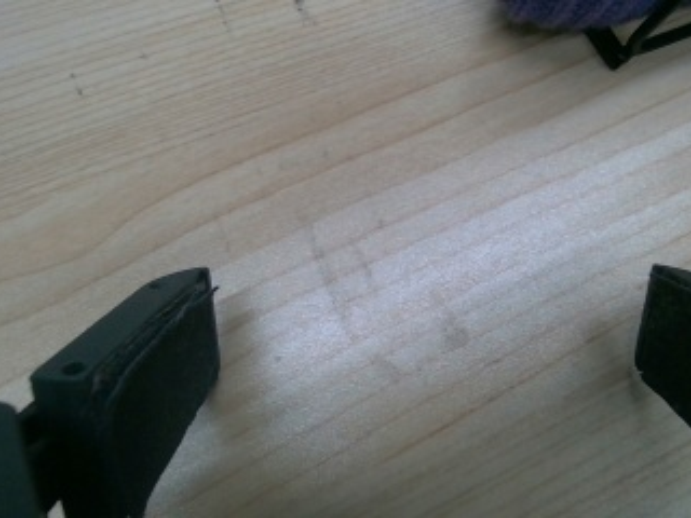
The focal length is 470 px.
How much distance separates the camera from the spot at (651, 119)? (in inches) 4.6
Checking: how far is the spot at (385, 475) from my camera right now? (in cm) 9.8
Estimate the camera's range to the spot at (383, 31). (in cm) 13.0
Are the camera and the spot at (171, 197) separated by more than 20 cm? no
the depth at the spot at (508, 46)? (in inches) 4.9
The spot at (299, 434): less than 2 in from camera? no
